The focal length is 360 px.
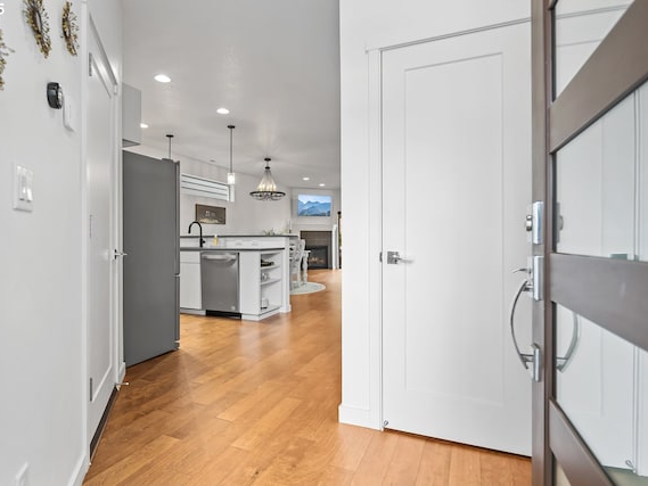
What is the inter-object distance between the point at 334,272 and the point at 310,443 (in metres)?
9.97

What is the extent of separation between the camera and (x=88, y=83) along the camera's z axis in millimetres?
1680

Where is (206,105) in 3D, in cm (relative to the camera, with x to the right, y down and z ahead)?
(-152, -178, 467)

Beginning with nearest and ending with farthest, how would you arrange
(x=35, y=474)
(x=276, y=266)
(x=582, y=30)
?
(x=582, y=30)
(x=35, y=474)
(x=276, y=266)

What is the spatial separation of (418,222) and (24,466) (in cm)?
173

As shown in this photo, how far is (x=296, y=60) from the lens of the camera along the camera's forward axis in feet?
11.7

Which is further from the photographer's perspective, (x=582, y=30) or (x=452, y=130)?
(x=452, y=130)

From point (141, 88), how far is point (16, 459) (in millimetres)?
4117

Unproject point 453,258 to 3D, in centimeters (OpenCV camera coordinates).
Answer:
(64, 8, 180)

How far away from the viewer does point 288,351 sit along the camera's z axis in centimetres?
331

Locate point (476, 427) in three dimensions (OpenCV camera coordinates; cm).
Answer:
(73, 88, 176)

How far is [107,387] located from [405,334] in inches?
69.8

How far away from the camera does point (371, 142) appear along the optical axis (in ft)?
6.32

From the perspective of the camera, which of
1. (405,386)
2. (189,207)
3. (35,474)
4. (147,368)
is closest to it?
(35,474)

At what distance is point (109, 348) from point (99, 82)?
1.59 m

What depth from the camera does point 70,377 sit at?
1352 millimetres

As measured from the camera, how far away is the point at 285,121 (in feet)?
17.8

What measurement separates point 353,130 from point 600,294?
158cm

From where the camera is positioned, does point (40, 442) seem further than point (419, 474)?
No

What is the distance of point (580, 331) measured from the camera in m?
0.70

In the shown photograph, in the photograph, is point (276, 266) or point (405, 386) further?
point (276, 266)

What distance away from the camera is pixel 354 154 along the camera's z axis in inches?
77.5

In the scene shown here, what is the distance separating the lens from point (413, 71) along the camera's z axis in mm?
1852
